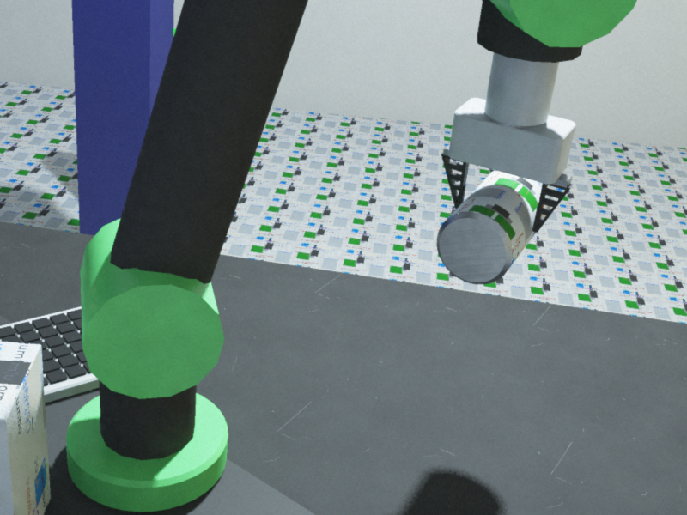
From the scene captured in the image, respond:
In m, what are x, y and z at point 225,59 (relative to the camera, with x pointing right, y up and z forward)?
(-0.081, 0.137, 0.652)

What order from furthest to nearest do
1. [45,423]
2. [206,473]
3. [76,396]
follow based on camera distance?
[76,396]
[206,473]
[45,423]

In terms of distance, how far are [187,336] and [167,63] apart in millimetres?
209

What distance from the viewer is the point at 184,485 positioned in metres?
0.800

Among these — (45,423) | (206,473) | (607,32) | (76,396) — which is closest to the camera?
(607,32)

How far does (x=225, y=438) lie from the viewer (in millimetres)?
848

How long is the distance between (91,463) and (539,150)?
0.453 meters

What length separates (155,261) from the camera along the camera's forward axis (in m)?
0.718

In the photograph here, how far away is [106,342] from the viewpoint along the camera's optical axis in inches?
28.35

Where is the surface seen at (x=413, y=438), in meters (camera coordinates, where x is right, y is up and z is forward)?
(0.069, -0.177, 0.927)

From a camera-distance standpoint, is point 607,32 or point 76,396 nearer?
point 607,32

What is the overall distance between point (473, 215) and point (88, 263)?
317mm

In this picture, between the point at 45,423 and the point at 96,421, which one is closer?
the point at 45,423

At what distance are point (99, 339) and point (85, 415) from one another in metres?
0.163

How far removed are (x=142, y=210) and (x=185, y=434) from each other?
22.1 cm

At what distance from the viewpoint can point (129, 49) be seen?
84.91 inches

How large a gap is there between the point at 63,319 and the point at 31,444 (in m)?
0.301

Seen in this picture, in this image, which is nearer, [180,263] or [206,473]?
[180,263]

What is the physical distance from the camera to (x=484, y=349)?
1076 mm

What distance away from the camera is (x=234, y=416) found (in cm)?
92.7

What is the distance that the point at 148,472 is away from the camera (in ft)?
2.611

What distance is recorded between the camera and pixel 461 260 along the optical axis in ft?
2.578

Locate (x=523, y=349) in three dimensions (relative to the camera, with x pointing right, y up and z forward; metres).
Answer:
(0.206, -0.106, 1.085)
